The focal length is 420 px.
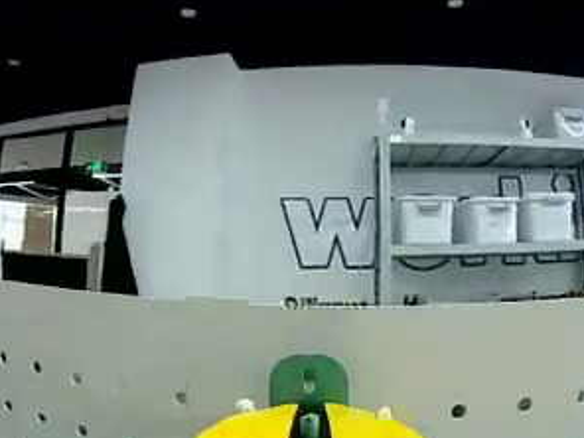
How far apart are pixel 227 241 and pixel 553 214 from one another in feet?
6.60

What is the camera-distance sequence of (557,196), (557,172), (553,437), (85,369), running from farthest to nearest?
(557,172)
(557,196)
(85,369)
(553,437)

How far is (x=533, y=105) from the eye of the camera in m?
2.61

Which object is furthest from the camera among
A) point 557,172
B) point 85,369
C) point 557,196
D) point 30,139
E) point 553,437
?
point 30,139

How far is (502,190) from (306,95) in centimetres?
151.2

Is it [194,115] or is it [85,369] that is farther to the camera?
[194,115]

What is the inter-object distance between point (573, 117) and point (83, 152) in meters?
3.98

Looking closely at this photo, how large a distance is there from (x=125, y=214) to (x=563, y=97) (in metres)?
3.25

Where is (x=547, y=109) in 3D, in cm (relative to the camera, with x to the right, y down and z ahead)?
(188.4, -80.4, 259.2)

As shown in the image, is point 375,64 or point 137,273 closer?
point 137,273

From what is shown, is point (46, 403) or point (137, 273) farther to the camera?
point (137, 273)

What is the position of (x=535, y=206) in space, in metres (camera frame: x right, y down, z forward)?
(1.326, -0.064, 1.999)

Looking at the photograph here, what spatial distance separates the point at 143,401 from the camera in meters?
0.15

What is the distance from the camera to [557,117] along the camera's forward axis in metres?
2.11

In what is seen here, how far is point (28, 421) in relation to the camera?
0.16 m

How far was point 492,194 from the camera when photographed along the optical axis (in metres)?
2.61

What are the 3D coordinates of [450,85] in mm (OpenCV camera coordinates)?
(1129, -948, 2715)

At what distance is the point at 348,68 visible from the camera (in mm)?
2823

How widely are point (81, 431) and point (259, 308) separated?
0.10 m

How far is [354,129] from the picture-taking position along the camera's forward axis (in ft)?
9.02

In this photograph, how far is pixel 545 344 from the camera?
0.411 feet

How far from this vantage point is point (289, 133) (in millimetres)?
2785

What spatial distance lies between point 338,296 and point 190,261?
3.200 ft
